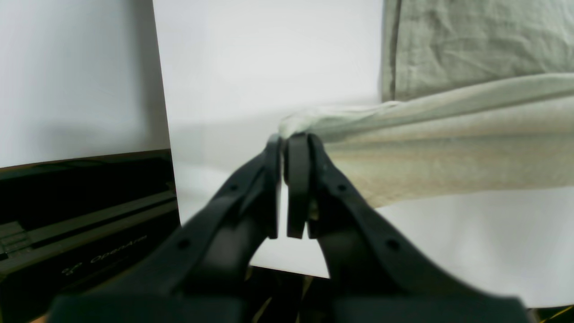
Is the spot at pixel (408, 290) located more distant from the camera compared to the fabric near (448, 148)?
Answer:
No
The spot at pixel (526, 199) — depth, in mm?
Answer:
Estimated at 176 millimeters.
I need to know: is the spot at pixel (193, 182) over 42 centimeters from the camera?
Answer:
No
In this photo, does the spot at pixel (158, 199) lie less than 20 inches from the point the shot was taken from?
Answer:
No
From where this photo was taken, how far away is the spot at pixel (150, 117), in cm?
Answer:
47.3 centimeters from the camera.
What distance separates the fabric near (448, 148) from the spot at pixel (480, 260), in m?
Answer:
~0.095 meters
